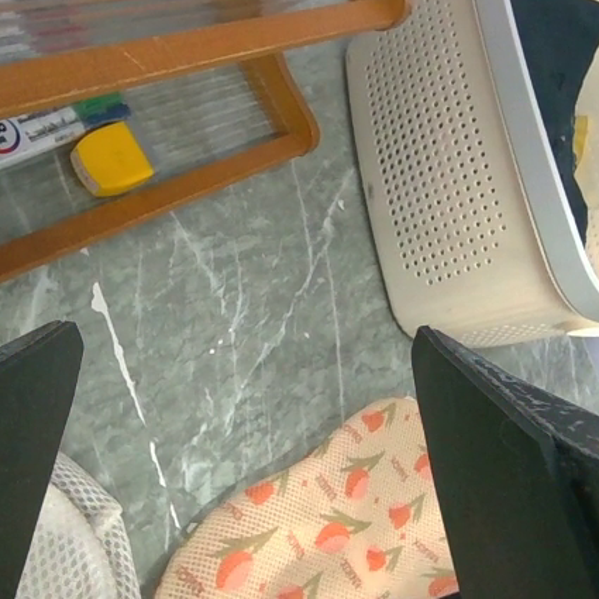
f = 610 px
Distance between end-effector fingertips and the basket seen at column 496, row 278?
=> roughly 14.6 inches
